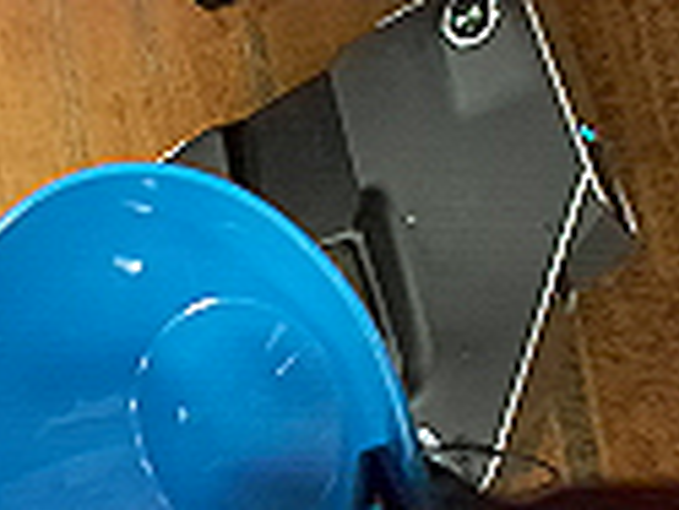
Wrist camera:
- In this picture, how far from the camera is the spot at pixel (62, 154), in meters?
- 1.306 meters
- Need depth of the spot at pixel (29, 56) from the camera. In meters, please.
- 1.337 meters
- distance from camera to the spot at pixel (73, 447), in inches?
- 6.7 inches
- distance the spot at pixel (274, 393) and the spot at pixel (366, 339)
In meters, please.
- 0.067 meters
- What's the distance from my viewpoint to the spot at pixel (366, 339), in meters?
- 0.120 meters
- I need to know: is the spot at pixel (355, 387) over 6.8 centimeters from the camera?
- yes
